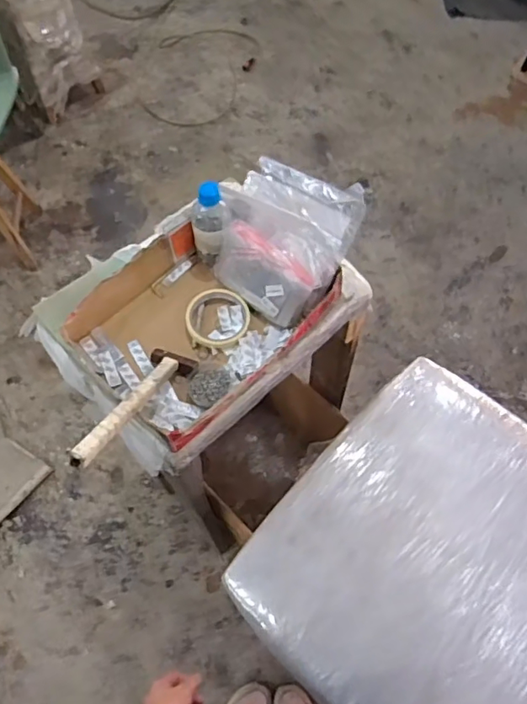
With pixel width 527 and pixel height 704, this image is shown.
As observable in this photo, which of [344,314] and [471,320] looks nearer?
[344,314]

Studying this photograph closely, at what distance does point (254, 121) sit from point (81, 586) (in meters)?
1.922

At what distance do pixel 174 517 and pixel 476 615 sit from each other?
896mm

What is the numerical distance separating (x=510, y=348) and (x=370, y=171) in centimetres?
90.5

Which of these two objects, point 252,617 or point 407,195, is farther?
point 407,195

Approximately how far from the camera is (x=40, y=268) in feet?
6.233

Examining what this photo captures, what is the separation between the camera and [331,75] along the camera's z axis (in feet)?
8.066

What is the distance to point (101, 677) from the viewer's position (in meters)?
1.272

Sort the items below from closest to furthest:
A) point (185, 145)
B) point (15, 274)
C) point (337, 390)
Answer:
point (337, 390), point (15, 274), point (185, 145)

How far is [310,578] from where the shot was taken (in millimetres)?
746

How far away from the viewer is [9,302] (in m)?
1.822

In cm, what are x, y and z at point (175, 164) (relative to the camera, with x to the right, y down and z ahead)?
(-35.9, -76.5, 219.9)

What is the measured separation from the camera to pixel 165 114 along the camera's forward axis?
2370mm

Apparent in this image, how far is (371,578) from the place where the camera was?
72.5 centimetres

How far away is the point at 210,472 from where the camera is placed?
1316 mm

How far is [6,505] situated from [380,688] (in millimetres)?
1160

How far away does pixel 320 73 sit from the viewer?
8.129 ft

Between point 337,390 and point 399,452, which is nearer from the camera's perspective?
point 399,452

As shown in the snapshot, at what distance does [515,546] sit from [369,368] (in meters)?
0.938

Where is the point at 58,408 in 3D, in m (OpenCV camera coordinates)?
(-0.625, 0.171, 1.634)

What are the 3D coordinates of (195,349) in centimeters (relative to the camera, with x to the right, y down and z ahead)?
(-9.6, -0.4, 75.8)

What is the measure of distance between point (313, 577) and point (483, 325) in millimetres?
1285

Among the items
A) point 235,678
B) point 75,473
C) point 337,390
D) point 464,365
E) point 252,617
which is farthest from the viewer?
point 464,365
